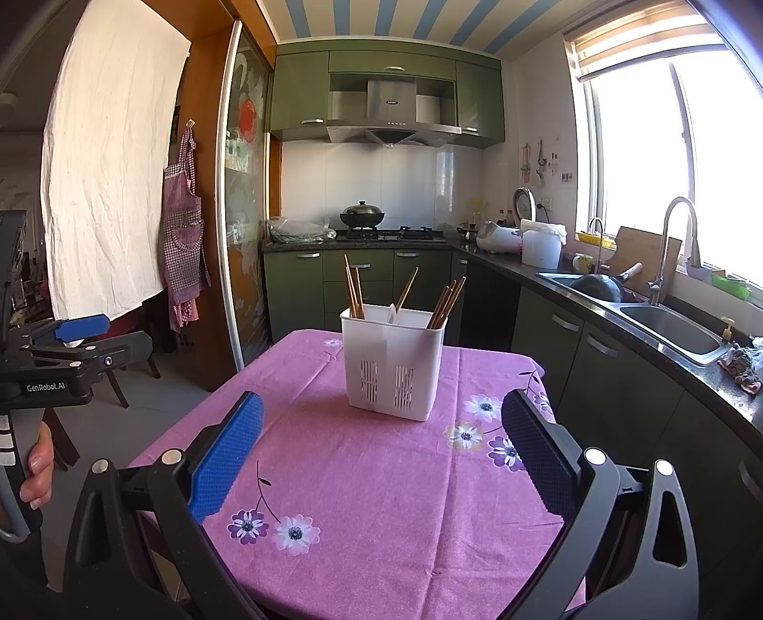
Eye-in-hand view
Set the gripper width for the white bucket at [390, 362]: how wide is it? 0.4 ft.
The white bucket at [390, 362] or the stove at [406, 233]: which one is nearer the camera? The white bucket.
